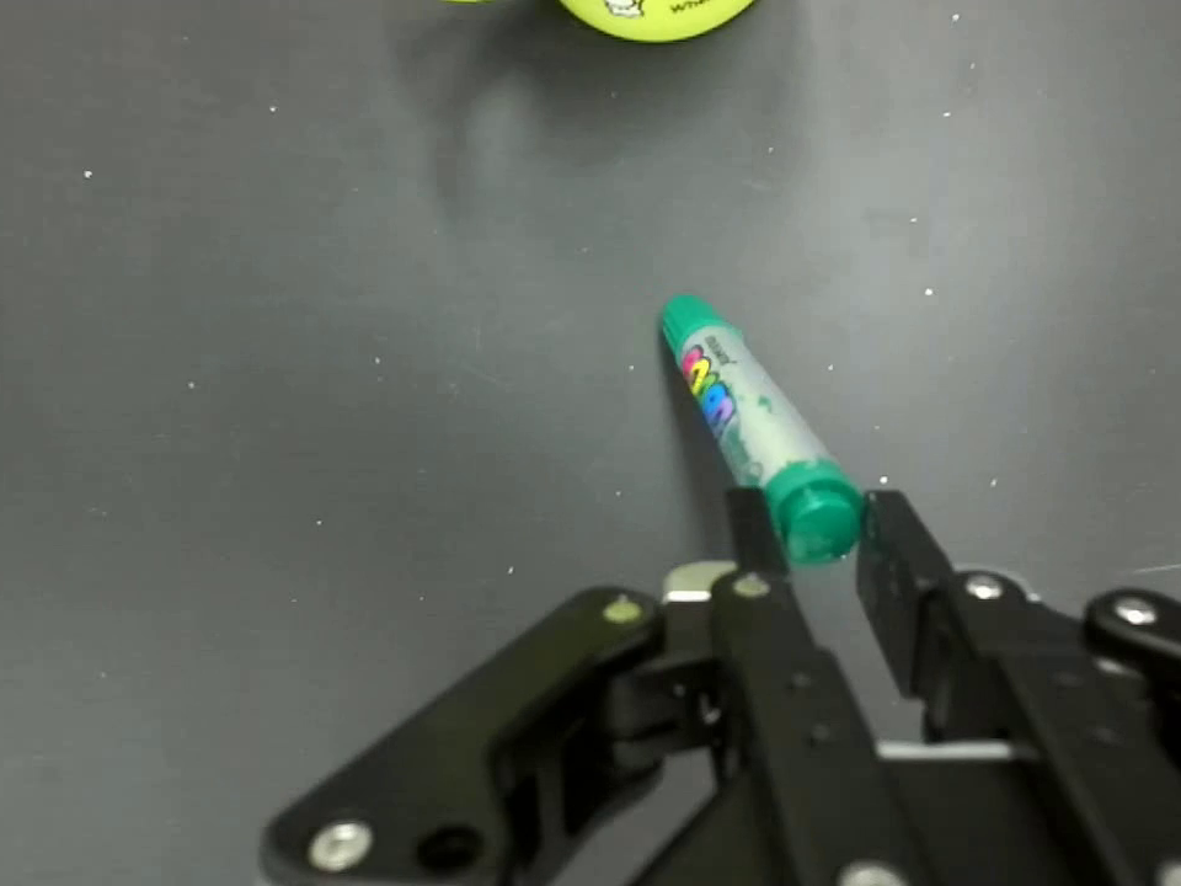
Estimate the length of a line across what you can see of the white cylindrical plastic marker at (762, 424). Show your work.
Actual span ≈ 1.9 cm
Edge pixels: (720, 452), (792, 405)
Span in the image = √((792 − 720)² + (452 − 405)²) = 86 px
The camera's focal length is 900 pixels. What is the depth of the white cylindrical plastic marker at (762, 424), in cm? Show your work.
Depth = focal length × actual span ÷ span in the image = 900 × 1.9 ÷ 86 = 19.9 cm
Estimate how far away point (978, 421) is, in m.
0.263
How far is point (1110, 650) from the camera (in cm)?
11.7
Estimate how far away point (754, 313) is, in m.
0.273
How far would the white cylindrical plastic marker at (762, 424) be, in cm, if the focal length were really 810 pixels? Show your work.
Depth = focal length × actual span ÷ span in the image = 810 × 1.9 ÷ 86 = 17.9 cm
